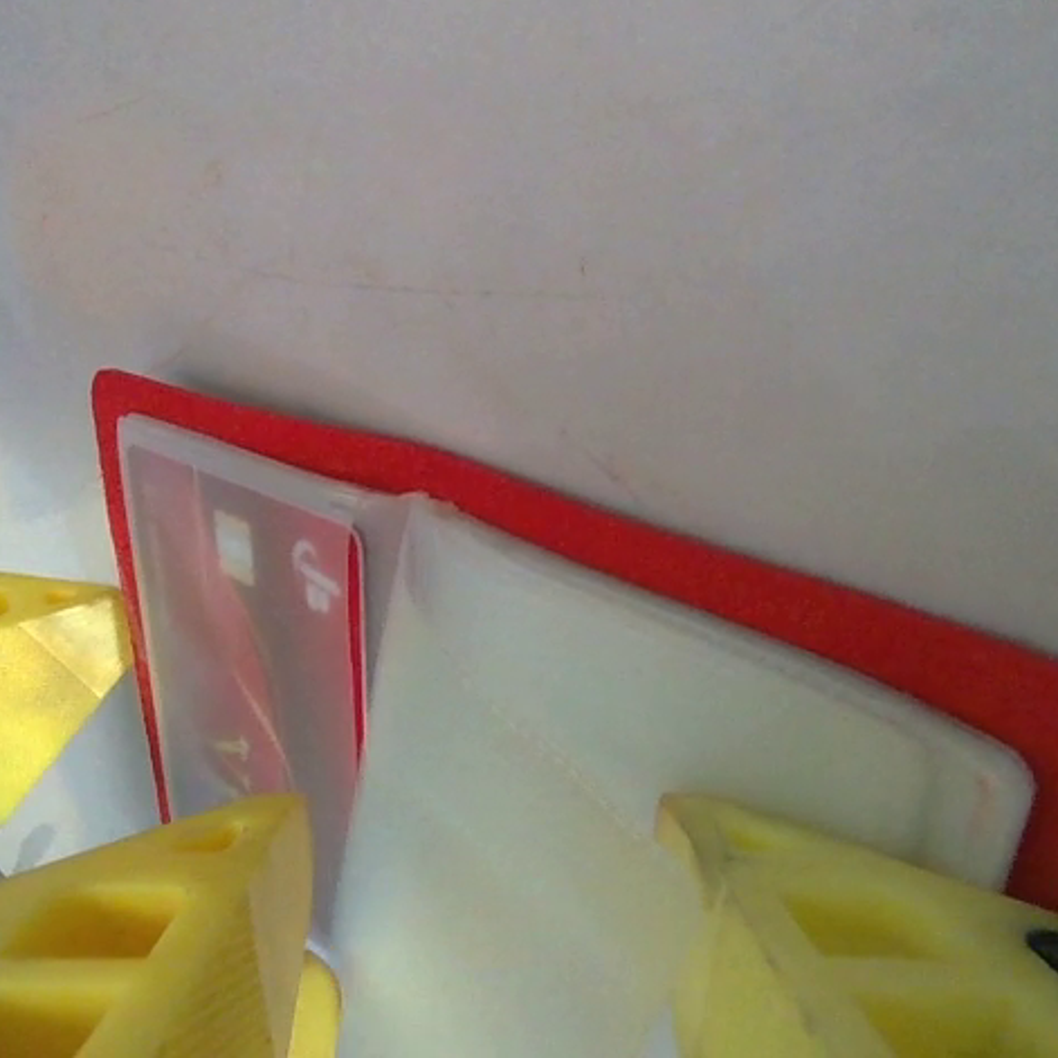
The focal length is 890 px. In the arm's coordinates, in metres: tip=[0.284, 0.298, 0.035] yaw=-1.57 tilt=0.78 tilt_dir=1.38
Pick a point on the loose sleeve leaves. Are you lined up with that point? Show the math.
Loose sleeve leaves: at (654, 724)
Going straight down, the gripper lands at: (567, 776)
Error right in the image ≈ 0.010 m
Error up in the image ≈ 0.011 m
Image right, in the arm's axes = (cos(yaw), sin(yaw)) = (cos(-1.57), sin(-1.57)) = (0.001, -1.000)
Image up, in the arm's axes = (-sin(yaw), cos(yaw)) = (1.000, 0.001)
Move = error right · image right + error up · image up = 0.010 · (0.001, -1.000) + 0.011 · (1.000, 0.001) = (0.011, -0.010) m
Target = tip + move = (0.284, 0.298) + (0.011, -0.010) = (0.295, 0.288) m
Distance to move = √(0.011² + (-0.010)²) = 0.015 m
Lined up (within 0.02 m)? 0.015 < 0.02, so yes
